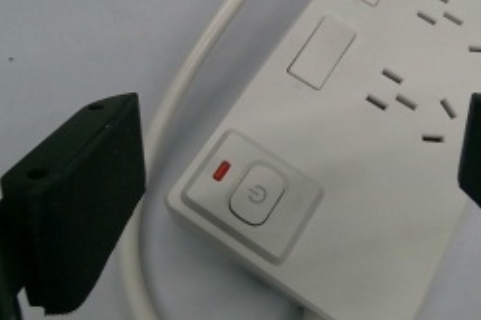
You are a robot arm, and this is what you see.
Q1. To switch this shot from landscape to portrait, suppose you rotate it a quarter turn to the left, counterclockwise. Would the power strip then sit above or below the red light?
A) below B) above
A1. B

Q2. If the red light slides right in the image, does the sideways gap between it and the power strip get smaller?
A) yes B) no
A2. A

